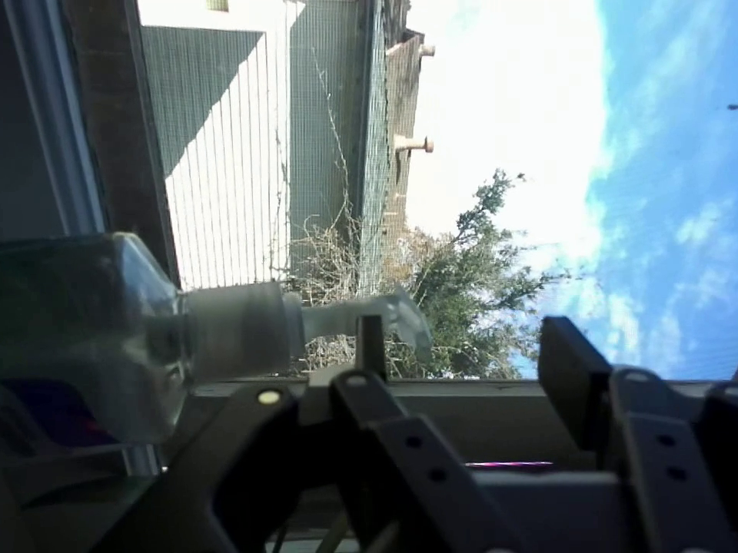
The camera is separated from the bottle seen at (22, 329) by 13 centimeters.
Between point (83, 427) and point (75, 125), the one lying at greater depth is point (75, 125).
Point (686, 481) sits 9 centimeters from the camera.
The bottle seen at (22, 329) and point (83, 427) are 3 centimeters apart.
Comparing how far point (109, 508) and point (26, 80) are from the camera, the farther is point (109, 508).
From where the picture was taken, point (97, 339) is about 14 centimeters away.
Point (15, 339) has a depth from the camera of 13 centimeters.
